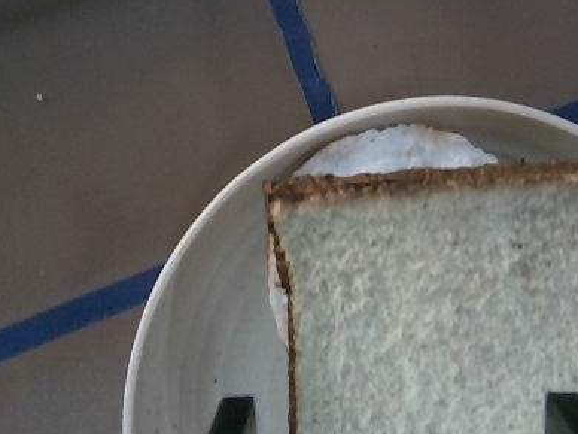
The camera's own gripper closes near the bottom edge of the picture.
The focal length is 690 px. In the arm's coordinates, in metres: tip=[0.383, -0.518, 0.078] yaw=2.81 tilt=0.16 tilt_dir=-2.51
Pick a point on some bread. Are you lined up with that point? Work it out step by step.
Bread: at (464, 327)
Going straight down, the gripper lands at: (378, 385)
Error right in the image ≈ 0.024 m
Error up in the image ≈ 0.016 m
Image right, in the arm's axes = (cos(yaw), sin(yaw)) = (cos(2.81), sin(2.81)) = (-0.946, 0.326)
Image up, in the arm's axes = (-sin(yaw), cos(yaw)) = (-0.326, -0.946)
Move = error right · image right + error up · image up = 0.024 · (-0.946, 0.326) + 0.016 · (-0.326, -0.946) = (-0.028, -0.007) m
Target = tip + move = (0.383, -0.518) + (-0.028, -0.007) = (0.355, -0.525) m
Distance to move = √((-0.028)² + (-0.007)²) = 0.029 m
Lined up (within 0.02 m)? 0.029 ≥ 0.02, so no
